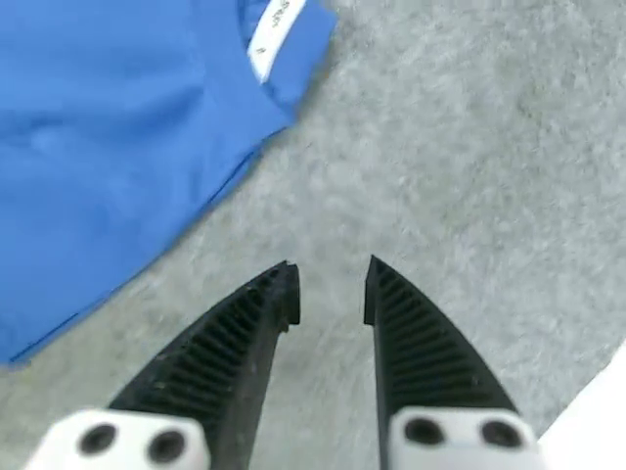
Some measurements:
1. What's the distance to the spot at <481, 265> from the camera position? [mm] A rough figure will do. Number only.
281
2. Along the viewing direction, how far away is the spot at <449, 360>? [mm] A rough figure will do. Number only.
92
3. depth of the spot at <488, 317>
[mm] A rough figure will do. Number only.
299
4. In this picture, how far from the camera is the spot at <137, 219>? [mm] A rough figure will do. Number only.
215
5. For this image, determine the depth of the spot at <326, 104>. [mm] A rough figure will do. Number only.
218
